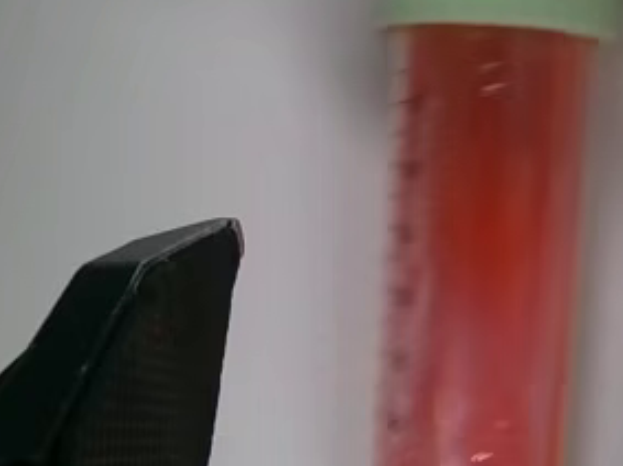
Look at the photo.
Prompt: Determine whether pixel x=351, y=376 or pixel x=540, y=53 is closer to the camera. Answer in JSON.
Response: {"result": "pixel x=540, y=53"}

Prompt: Measure pixel x=395, y=47 to pixel x=340, y=330, straight line. Use millimetres. Answer in JSON.
Response: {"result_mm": 48}

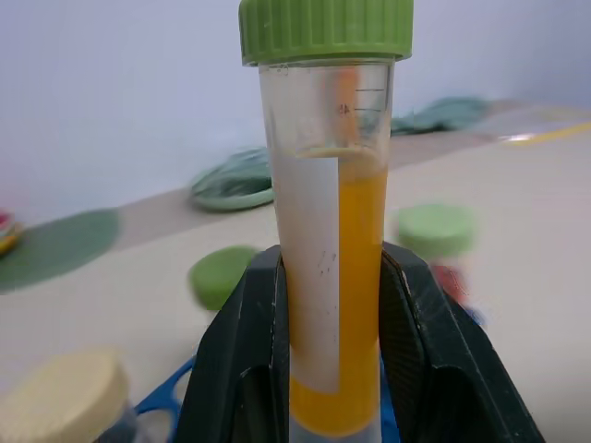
Prompt: Determine whether pixel x=446, y=250 or pixel x=211, y=350 is closer to the camera. Answer in JSON.
Response: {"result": "pixel x=211, y=350"}

Prompt: Measure pixel x=211, y=350 to pixel x=304, y=360, straight line. Use millimetres. Answer in JSON.
Response: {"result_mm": 33}

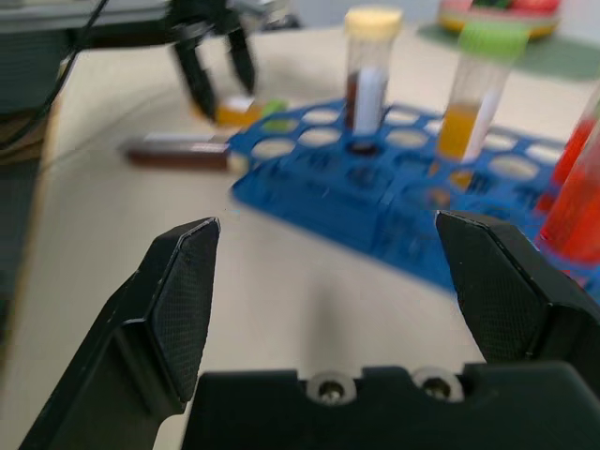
Prompt: Determine whether pixel x=353, y=334 or pixel x=76, y=123 is closer to the camera. Answer in JSON.
Response: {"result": "pixel x=353, y=334"}

Prompt: Measure pixel x=565, y=292 to pixel x=162, y=118, straight line. Use millimetres. Answer in JSON.
Response: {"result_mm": 379}

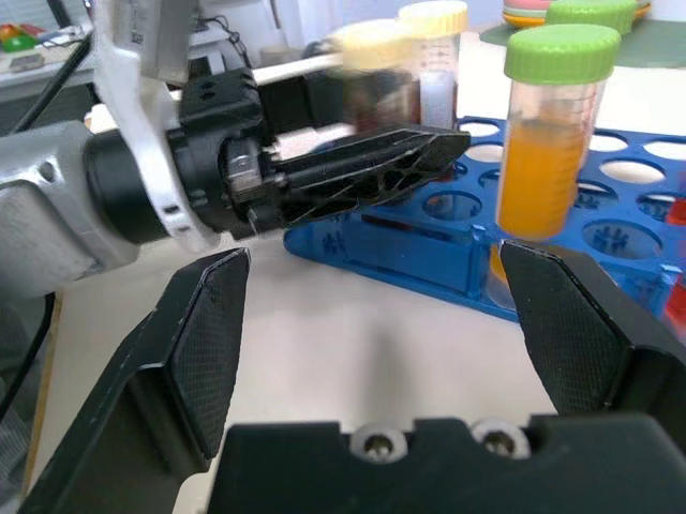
Prompt: Determine whether pixel x=152, y=168 or pixel x=650, y=187 is closer to the camera. Answer in JSON.
Response: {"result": "pixel x=152, y=168"}

Prompt: Measure pixel x=650, y=187 to pixel x=152, y=168, straight line. Use millimetres. Answer in JSON.
Response: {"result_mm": 207}

